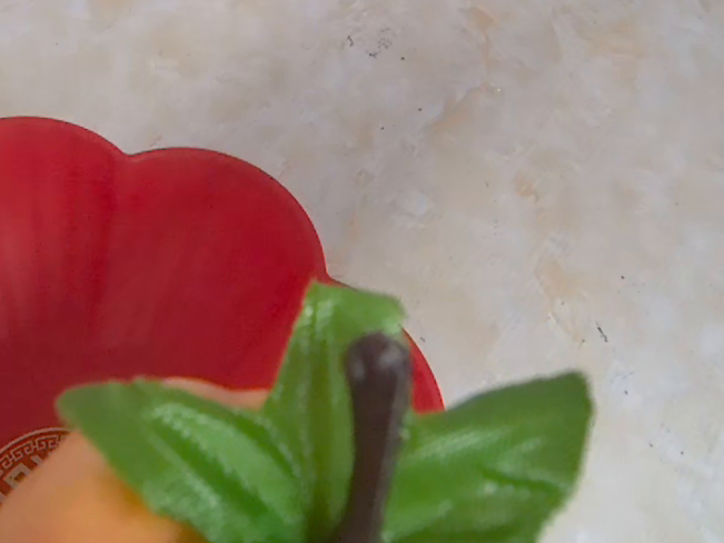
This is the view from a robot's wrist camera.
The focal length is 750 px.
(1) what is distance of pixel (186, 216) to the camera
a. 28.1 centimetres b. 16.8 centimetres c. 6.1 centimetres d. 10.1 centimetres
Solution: a. 28.1 centimetres
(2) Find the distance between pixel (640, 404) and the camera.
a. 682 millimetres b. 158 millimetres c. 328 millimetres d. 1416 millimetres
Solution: c. 328 millimetres
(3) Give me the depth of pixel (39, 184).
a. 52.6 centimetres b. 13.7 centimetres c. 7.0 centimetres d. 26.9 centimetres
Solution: d. 26.9 centimetres
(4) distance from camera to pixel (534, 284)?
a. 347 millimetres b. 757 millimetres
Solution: a. 347 millimetres
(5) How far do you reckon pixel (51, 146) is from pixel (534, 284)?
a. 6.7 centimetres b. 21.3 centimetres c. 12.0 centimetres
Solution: b. 21.3 centimetres
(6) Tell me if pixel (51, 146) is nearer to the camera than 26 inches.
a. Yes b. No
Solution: a. Yes
